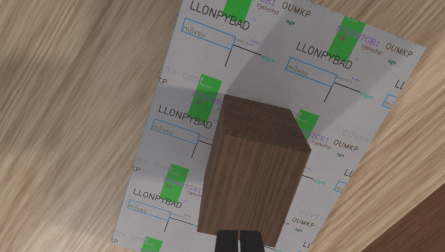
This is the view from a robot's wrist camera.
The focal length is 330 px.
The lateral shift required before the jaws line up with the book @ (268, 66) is 2.1 centimetres right.
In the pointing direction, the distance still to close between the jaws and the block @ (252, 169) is 3.9 centimetres.
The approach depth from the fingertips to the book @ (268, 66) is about 10.5 centimetres.
